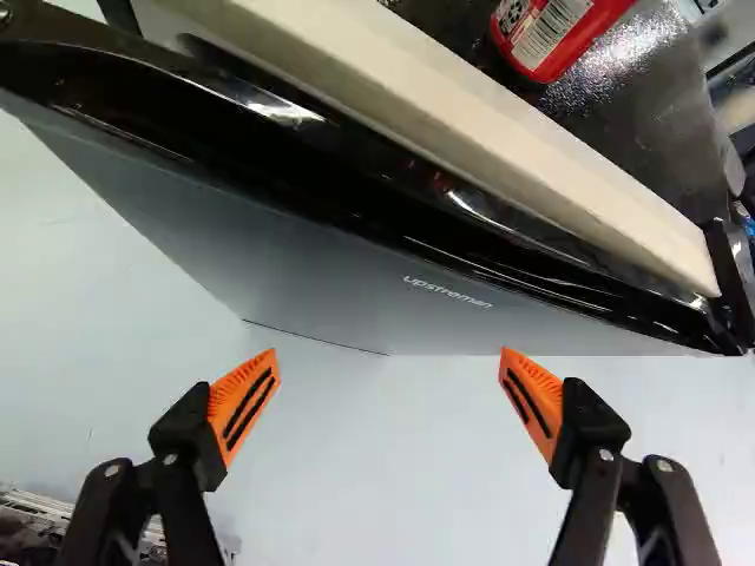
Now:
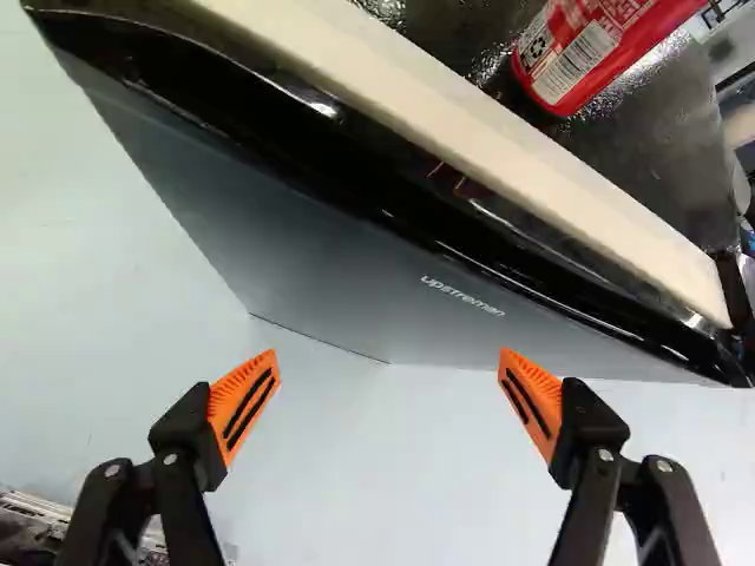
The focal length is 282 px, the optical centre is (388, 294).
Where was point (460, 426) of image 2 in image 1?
[459, 419]
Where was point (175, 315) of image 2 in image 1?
[171, 314]
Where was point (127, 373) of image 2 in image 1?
[125, 372]
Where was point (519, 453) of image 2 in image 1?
[519, 445]
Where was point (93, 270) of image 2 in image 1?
[89, 271]
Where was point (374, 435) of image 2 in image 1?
[374, 430]
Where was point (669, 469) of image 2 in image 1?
on the gripper
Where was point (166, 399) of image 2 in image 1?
[165, 397]
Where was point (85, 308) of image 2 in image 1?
[81, 308]
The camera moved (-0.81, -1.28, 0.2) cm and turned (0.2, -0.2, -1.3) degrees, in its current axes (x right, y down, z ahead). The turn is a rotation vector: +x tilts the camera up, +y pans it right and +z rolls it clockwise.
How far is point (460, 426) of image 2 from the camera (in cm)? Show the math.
In image 1: (459, 419)
Lens distortion: small
With the camera's turn undone = (459, 419) rotated by (-0.2, 0.2, 1.3) degrees = (457, 422)
Shift in y = 422 - 426 = -4 px, too small to triangulate
Depth by eye ≈ 98.0 cm
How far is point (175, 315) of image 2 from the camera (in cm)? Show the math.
In image 1: (171, 314)
Lens distortion: small
With the camera's turn undone = (171, 314) rotated by (-0.2, 0.2, 1.3) degrees = (172, 310)
Shift in y = 310 - 315 = -5 px, too small to triangulate
Depth by eye ≈ 75.2 cm
